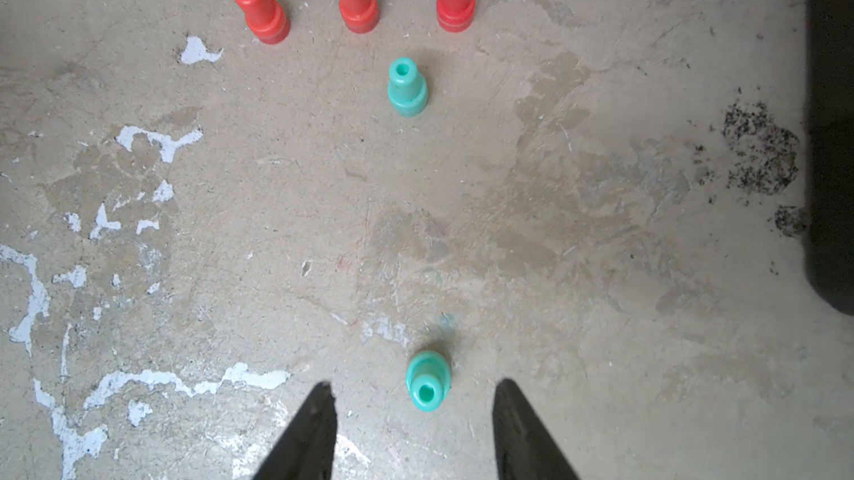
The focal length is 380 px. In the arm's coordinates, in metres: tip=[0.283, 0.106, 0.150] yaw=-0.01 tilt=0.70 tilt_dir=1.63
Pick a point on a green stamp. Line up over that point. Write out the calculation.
Green stamp: at (426, 380)
Going straight down, the gripper lands at: (428, 334)
Error right in the image ~ 0.000 m
Error up in the image ~ -0.017 m
Image right, in the arm's axes = (cos(yaw), sin(yaw)) = (cos(-0.01), sin(-0.01)) = (1.000, -0.010)
Image up, in the arm's axes = (-sin(yaw), cos(yaw)) = (0.010, 1.000)
Move = error right * image right + error up * image up = 0.000 * (1.000, -0.010) + (-0.017) * (0.010, 1.000) = (0.000, -0.017) m
New position = tip + move = (0.283, 0.106) + (0.000, -0.017) = (0.283, 0.089) m
Length of the move = sqrt(0.000**2 + (-0.017)**2) = 0.017 m
Lined up already (within 0.02 m)? 0.017 < 0.02, so yes
